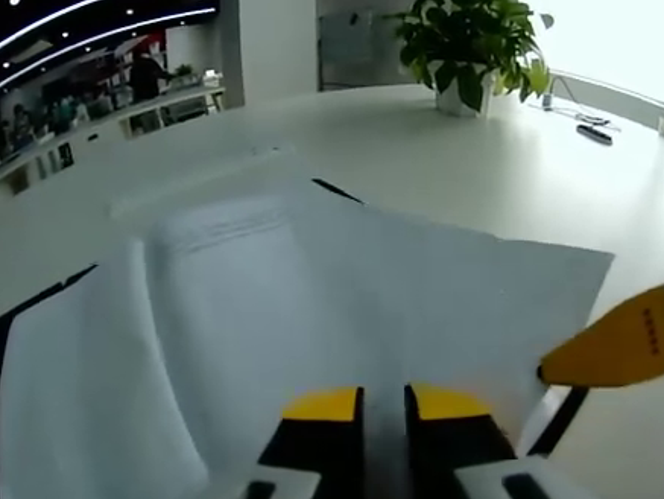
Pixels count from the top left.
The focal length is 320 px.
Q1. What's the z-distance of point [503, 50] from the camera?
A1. The distance between the camera and point [503, 50] comes out to 18.2 in.

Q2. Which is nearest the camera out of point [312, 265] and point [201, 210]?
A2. Between point [312, 265] and point [201, 210], the lens is nearest to point [312, 265].

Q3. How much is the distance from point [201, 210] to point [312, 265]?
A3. Point [201, 210] and point [312, 265] sit about 5.7 in from each other.

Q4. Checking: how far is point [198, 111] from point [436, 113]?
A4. In the real scene, point [198, 111] and point [436, 113] are separated by 137.9 in, point to point.

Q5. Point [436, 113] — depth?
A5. The camera is separated from point [436, 113] by 26.3 in.

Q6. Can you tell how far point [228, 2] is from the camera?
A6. Point [228, 2] is at a depth of 83.1 in.

